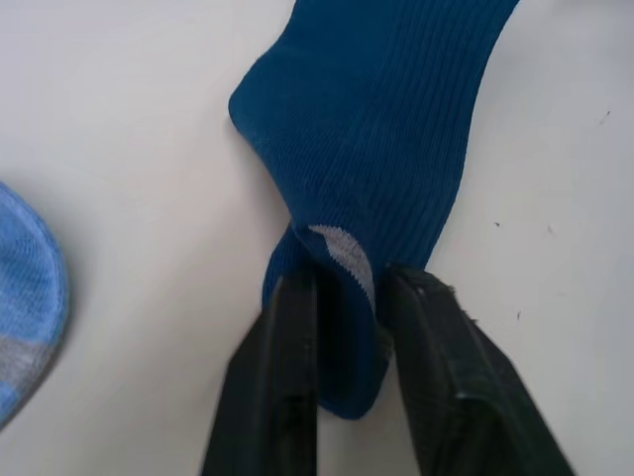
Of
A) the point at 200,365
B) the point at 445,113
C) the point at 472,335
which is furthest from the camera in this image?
the point at 445,113

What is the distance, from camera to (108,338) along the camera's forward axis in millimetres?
95

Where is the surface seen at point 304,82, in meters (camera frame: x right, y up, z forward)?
(-0.003, 0.048, 0.122)

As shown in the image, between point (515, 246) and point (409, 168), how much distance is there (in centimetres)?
3.7

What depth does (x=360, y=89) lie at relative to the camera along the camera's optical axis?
12.1 centimetres

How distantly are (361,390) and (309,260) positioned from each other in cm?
3.0

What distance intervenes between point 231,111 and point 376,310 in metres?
0.078

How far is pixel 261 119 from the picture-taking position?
11.5 cm

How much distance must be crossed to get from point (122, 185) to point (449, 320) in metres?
0.097

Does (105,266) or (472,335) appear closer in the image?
(472,335)

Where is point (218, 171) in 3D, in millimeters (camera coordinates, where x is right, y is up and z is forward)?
(-29, 20, 118)

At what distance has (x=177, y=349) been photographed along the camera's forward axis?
9.4cm

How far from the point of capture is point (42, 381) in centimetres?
8.9

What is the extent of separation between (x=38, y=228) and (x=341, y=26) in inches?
4.39

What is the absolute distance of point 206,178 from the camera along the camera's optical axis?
117 millimetres

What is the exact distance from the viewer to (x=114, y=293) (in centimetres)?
10.0

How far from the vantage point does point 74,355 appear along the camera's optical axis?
0.092 m

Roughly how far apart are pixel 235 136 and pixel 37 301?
0.228 ft

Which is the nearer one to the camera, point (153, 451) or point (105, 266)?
point (153, 451)

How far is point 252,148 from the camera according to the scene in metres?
0.119

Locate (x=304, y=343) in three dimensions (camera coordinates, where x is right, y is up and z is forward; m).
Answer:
(-0.002, -0.018, 0.066)

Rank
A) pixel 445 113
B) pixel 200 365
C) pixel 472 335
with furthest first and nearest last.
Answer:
1. pixel 445 113
2. pixel 200 365
3. pixel 472 335
